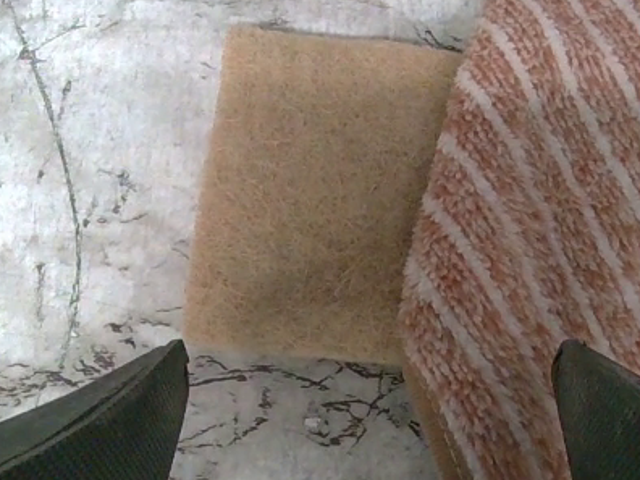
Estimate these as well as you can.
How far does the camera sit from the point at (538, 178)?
164 mm
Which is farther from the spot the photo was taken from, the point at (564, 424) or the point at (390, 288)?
the point at (390, 288)
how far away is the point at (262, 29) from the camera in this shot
204 mm
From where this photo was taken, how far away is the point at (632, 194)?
160 mm
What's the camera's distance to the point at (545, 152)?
167 mm
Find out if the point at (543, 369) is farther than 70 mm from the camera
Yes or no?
yes
